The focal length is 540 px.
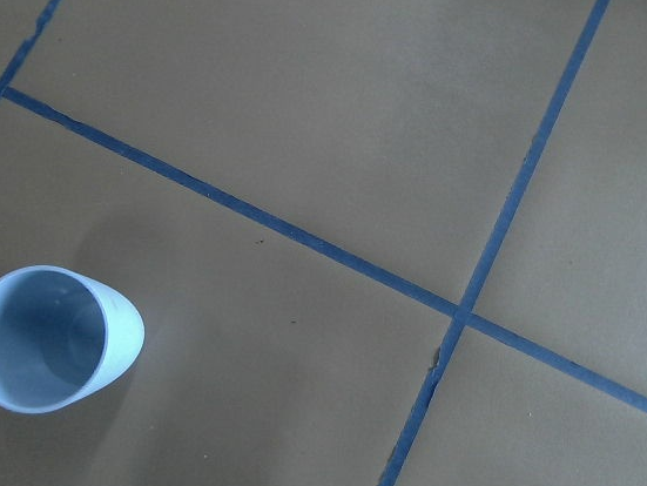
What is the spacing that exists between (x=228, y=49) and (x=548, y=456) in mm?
390

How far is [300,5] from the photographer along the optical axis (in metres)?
0.440

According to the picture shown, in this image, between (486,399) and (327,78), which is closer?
(486,399)

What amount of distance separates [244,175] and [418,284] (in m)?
0.156

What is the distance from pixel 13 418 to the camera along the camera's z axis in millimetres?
387

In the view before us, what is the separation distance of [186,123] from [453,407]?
11.57 inches

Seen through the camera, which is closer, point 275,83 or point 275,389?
point 275,389

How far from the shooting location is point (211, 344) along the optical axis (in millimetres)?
398

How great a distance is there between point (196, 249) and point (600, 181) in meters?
0.315

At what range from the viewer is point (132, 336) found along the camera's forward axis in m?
0.349

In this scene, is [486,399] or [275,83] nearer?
[486,399]

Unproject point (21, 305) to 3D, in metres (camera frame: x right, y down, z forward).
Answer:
(-0.185, 0.038, 0.332)

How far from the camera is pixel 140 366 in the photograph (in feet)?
1.294

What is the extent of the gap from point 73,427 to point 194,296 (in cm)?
12.4

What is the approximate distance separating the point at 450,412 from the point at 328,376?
3.59 inches

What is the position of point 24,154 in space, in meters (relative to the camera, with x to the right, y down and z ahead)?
(-0.232, -0.069, 0.416)

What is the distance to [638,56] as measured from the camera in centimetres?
43.9

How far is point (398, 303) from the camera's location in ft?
1.329

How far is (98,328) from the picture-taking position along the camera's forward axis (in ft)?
1.276

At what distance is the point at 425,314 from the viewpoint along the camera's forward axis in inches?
15.91

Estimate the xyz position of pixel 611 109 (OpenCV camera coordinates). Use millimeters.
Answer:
(229, -106, 431)
